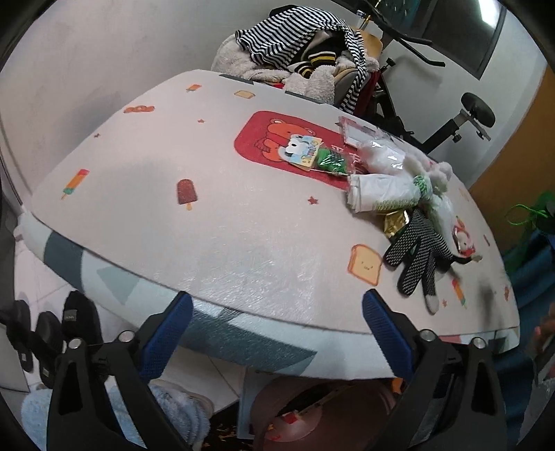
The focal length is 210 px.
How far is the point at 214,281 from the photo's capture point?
0.540 feet

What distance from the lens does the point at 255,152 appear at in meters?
0.272

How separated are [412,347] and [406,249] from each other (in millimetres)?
181

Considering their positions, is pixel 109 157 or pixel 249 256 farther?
pixel 109 157

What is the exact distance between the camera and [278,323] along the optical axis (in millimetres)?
159

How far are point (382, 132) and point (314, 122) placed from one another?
23.9 centimetres

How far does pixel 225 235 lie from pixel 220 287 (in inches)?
1.98

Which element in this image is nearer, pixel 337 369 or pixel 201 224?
pixel 337 369

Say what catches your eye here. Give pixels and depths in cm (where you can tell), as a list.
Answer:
- cartoon card packet (302,153): 28.3 cm
- gold wrapper (395,222): 23.2 cm
- brown bin (312,416)
- black dotted glove (416,257): 20.5 cm
- green wrapper (331,160): 27.4 cm
- pouch (539,212)

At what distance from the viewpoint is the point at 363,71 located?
1.867 ft

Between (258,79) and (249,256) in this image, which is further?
(258,79)

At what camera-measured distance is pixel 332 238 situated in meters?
0.219

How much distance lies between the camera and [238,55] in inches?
25.14

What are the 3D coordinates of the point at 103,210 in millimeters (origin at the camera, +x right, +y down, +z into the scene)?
(-179, -21, 168)

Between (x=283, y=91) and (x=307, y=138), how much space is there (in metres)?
0.275

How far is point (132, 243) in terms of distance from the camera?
16.1 cm

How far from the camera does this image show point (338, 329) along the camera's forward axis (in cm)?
16.4

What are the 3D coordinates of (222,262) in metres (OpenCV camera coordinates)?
(-0.045, 0.027, 0.176)
